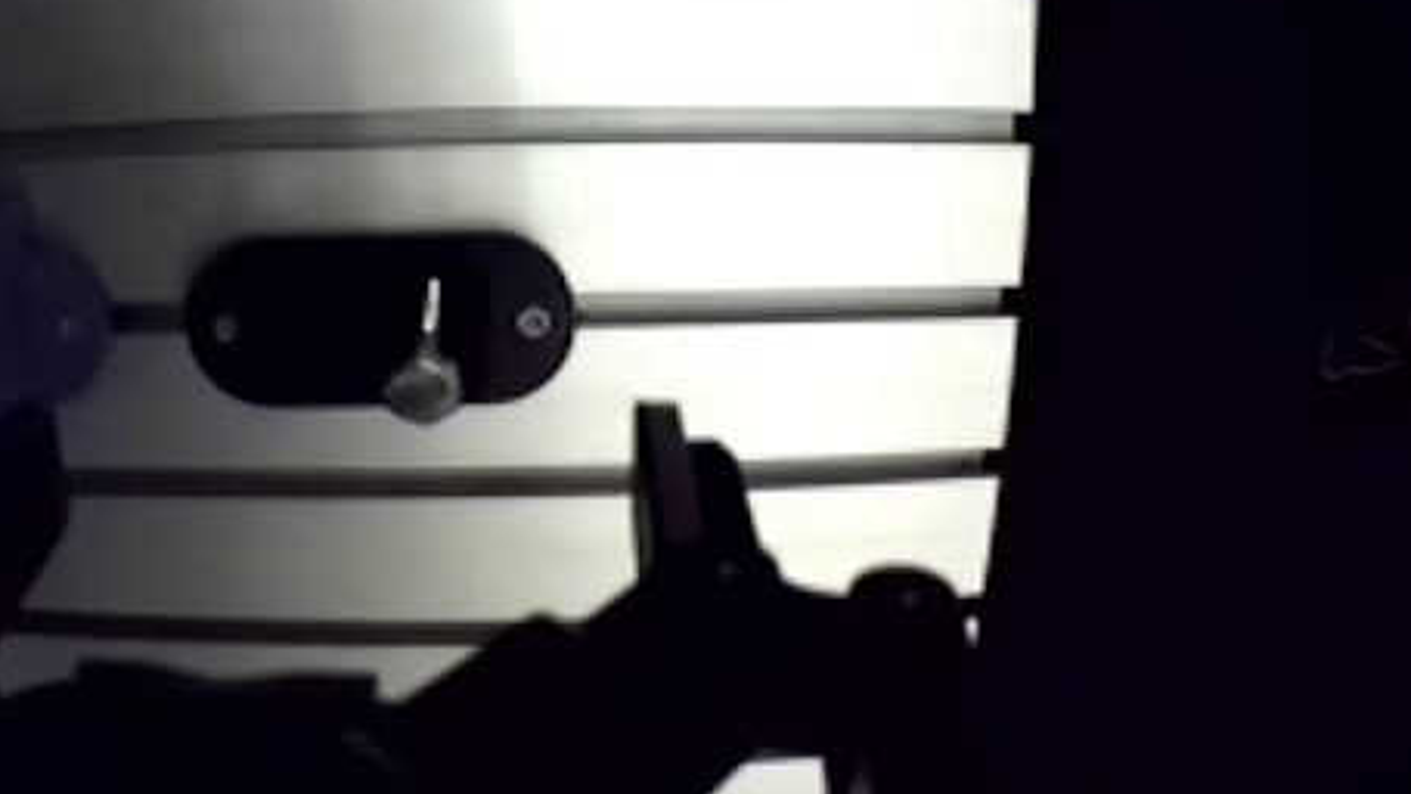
Q1. the glossy black oblong holder broader than 7 cm
A1. no

Q2. how long the glossy black oblong holder in real life
I need it in centimetres.
A2. Probably 10.3 cm.

Q3. distance from camera to the glossy black oblong holder, in centimetres?
A3. About 30.5 cm.

